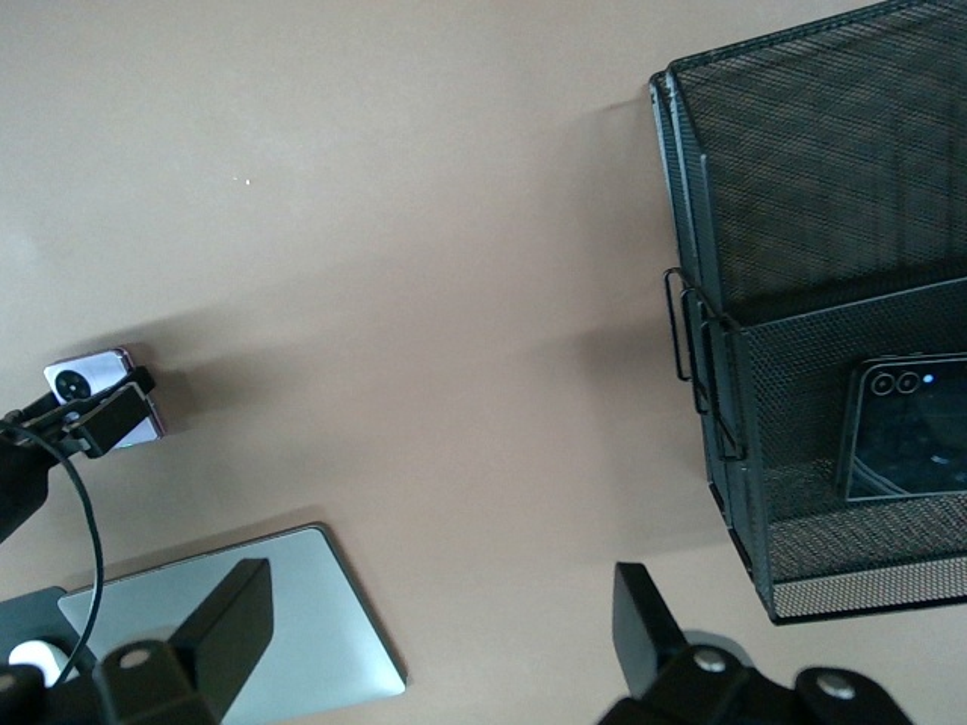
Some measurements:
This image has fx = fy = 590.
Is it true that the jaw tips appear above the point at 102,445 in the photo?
No.
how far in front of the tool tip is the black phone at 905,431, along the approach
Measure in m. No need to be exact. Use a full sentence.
The remaining forward travel before the fingers are even with the black phone at 905,431 is 0.16 m.
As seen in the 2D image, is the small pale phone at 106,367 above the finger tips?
Yes.
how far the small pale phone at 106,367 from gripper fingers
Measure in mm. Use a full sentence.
From the end effector fingertips to the small pale phone at 106,367 it is 444 mm.
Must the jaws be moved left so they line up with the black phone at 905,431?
No
